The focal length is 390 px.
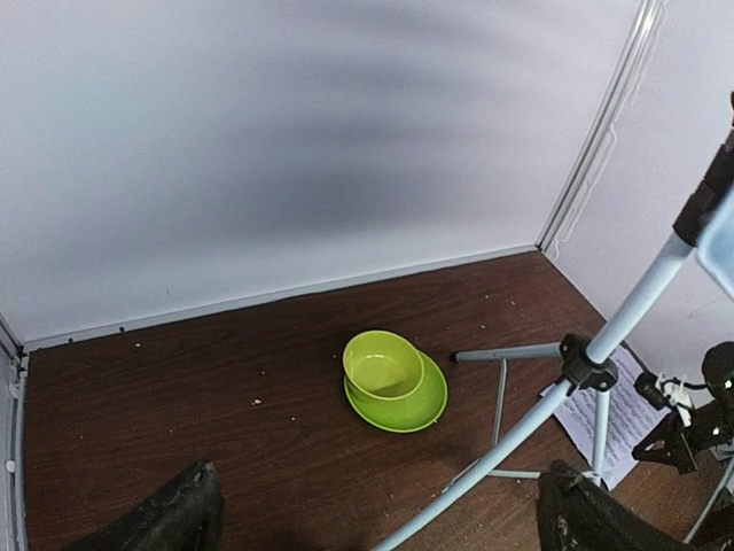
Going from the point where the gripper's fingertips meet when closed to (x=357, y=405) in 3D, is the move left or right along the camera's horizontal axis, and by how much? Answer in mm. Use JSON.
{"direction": "left", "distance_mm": 27}

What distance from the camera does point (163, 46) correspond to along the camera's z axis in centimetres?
32.5

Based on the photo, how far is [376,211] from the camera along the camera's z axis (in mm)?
648

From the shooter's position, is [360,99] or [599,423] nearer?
[599,423]

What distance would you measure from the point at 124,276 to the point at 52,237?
130mm

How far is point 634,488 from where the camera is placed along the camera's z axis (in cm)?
47.7

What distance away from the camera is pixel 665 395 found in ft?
1.27

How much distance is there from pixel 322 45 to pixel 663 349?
2.916 feet

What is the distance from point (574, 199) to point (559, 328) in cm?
34.8

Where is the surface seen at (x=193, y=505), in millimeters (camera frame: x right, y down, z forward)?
(-44, 53, 76)

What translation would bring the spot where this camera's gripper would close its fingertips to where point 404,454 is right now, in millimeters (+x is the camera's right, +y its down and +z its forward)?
(36, 169, 390)

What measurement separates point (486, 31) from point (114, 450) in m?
0.79

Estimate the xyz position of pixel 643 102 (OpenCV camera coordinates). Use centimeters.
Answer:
(57.7, -39.8, 63.2)

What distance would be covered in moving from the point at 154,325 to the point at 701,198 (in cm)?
67.7

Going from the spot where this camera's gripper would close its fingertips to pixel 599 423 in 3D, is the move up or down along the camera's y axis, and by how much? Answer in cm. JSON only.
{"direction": "down", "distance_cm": 7.9}

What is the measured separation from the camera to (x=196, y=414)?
0.46m

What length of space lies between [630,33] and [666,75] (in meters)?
0.12

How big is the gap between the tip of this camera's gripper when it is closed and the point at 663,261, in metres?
0.24

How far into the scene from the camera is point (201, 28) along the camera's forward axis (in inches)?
13.07

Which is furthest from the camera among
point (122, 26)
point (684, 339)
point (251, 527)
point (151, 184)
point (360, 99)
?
point (684, 339)

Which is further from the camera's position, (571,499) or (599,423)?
(599,423)

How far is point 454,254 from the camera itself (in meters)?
0.83

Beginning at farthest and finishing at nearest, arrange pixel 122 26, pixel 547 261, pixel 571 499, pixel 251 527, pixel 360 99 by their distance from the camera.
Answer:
pixel 547 261
pixel 360 99
pixel 251 527
pixel 122 26
pixel 571 499

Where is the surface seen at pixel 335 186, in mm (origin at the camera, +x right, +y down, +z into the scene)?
(-63, -154, 576)

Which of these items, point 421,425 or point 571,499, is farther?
point 421,425

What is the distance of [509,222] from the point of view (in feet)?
2.78

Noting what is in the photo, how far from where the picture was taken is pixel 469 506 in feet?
1.44
